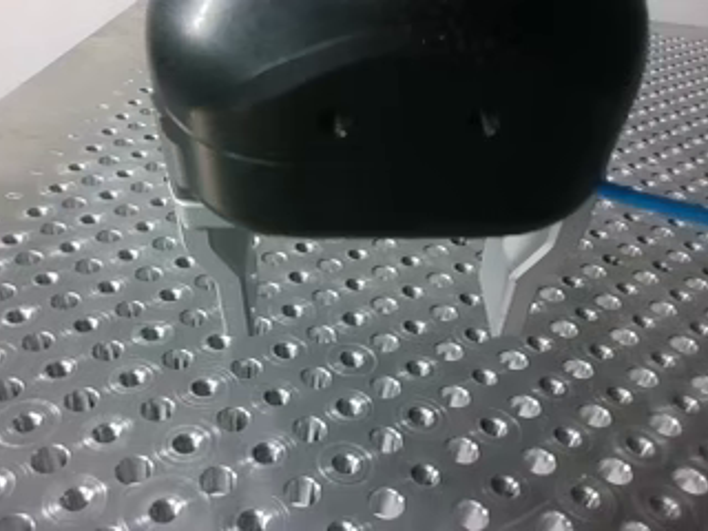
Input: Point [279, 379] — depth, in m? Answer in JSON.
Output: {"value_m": 0.189}
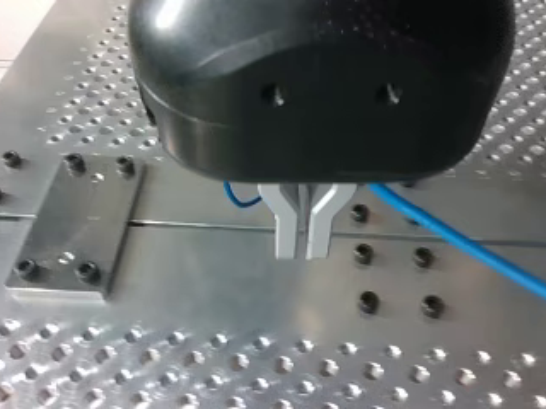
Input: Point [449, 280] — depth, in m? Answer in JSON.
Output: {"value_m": 0.266}
